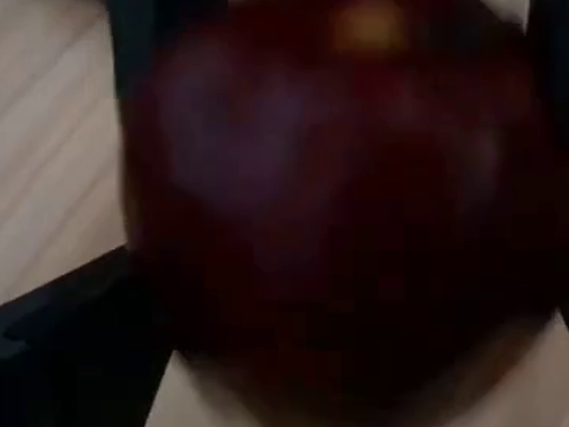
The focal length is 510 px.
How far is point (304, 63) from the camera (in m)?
0.061
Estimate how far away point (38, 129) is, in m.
0.367
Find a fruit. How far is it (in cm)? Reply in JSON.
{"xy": [357, 186], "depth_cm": 5.9}
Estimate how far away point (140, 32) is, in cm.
7.3
